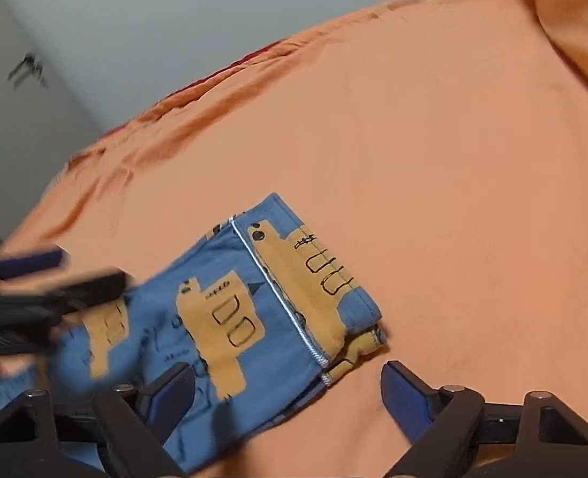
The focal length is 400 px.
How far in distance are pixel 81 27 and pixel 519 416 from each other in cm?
208.5

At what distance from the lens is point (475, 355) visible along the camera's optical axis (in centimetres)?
13.3

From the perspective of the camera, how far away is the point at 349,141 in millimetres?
283

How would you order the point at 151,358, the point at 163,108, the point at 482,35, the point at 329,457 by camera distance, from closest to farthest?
the point at 329,457 → the point at 151,358 → the point at 482,35 → the point at 163,108

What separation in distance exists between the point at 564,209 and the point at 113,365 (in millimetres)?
263

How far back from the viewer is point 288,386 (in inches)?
6.30

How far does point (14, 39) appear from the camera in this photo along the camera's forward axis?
1.470 metres

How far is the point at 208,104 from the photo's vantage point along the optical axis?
0.517 metres

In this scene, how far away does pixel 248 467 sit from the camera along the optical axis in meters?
0.146

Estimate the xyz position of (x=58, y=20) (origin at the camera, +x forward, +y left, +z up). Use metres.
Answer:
(1.481, 1.122, 1.090)

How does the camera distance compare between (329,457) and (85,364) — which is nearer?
(329,457)

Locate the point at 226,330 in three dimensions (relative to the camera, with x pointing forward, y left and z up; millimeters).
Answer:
(197, 34, -46)

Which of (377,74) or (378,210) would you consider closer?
(378,210)

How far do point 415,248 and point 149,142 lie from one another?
42.3 centimetres

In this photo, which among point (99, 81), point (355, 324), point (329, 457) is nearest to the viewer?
point (329, 457)

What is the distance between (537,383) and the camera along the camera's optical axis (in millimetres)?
113

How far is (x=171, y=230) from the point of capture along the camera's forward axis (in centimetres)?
31.1

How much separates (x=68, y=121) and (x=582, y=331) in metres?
2.211

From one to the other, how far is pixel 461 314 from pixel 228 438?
11.1cm

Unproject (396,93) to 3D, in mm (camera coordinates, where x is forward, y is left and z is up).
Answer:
(310, -84, 122)

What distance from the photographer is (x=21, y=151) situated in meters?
1.806

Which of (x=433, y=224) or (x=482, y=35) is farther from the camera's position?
(x=482, y=35)

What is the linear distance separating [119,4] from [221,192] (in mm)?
1696
